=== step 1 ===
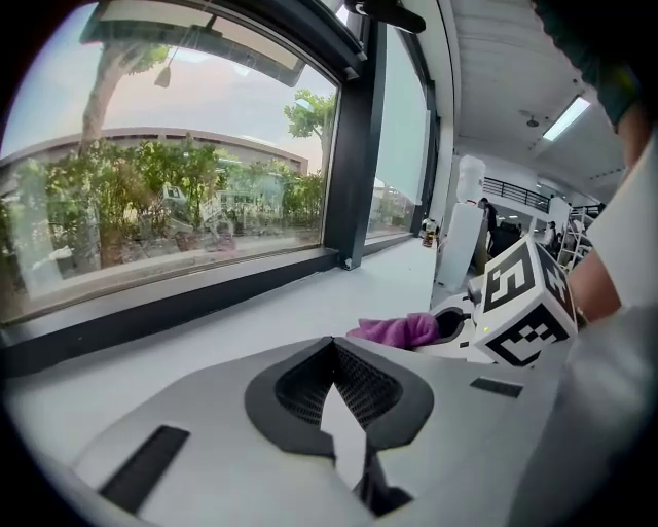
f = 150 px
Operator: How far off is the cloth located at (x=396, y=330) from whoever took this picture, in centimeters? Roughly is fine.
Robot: 18
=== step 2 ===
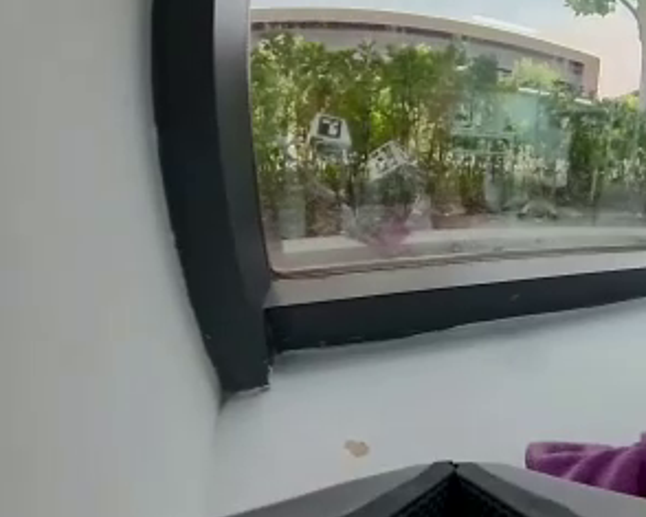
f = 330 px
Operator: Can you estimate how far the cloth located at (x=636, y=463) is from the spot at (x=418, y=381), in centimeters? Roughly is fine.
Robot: 19
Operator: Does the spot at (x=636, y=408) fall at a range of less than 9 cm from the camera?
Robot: no
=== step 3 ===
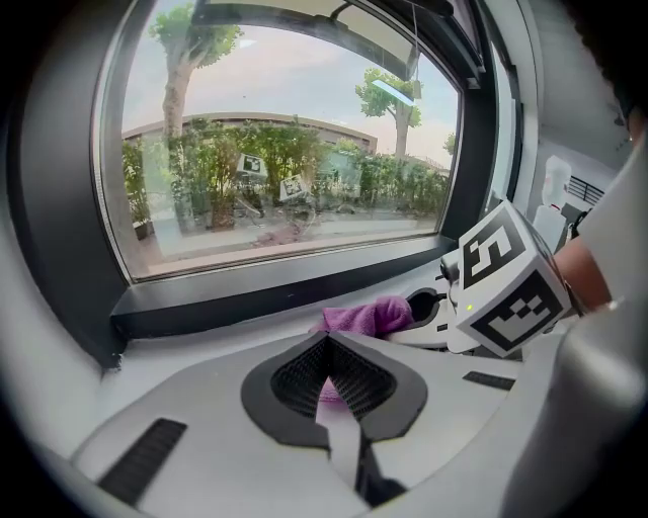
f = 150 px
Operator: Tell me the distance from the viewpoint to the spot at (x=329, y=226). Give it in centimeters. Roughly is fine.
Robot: 30
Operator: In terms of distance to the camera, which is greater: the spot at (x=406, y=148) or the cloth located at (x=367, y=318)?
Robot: spot at (x=406, y=148)
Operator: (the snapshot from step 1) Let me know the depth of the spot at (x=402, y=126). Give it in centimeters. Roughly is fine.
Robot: 83
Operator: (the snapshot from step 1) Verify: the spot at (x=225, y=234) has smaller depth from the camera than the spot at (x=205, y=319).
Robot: no
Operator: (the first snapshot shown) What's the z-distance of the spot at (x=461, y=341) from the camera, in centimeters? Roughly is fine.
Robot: 12
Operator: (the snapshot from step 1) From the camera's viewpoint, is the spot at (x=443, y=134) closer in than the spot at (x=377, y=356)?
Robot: no
